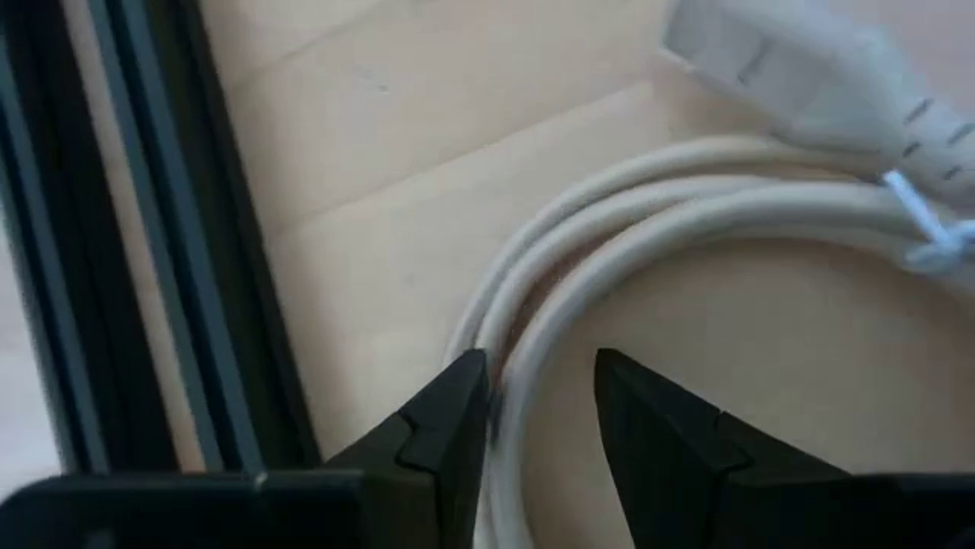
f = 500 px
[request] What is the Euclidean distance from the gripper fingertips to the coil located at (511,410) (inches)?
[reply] 0.5
